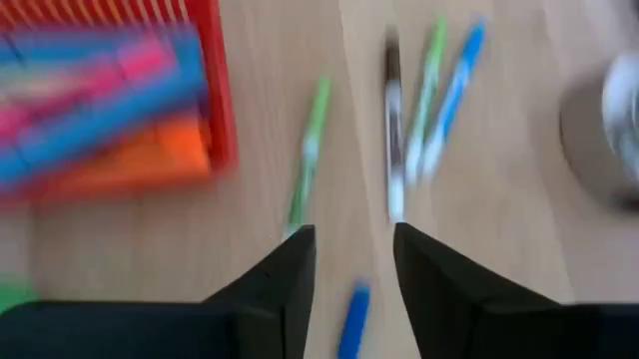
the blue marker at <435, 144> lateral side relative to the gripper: Right
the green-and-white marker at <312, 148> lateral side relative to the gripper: Left
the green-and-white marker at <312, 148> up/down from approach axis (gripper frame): Up by 0.002 m
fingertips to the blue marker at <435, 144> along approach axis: 0.121 m
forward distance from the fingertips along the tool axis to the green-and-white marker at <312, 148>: 0.107 m
